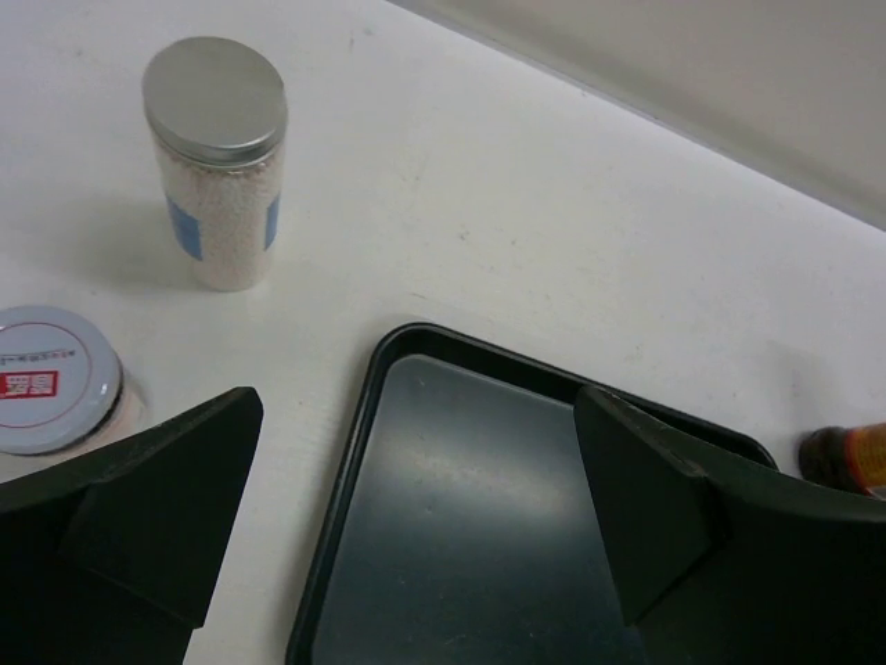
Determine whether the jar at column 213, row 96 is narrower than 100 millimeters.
Yes.

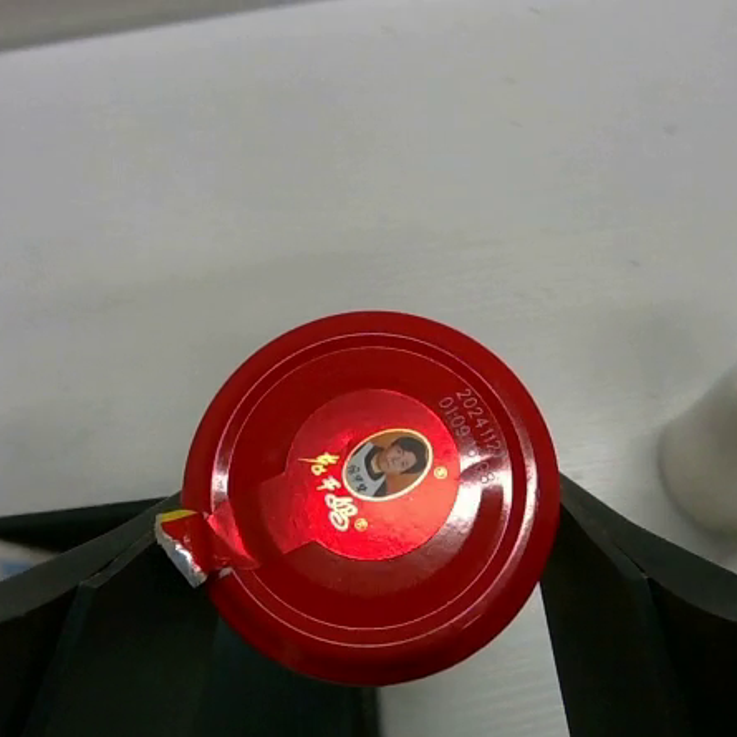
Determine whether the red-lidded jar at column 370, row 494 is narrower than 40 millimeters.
No.

